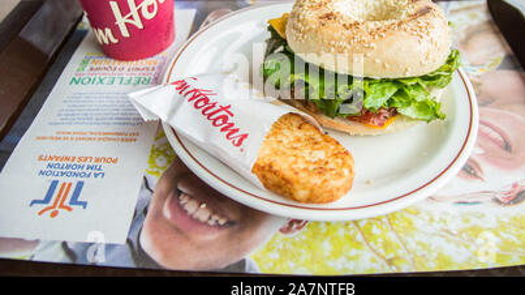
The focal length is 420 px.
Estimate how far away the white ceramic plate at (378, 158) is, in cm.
28.9
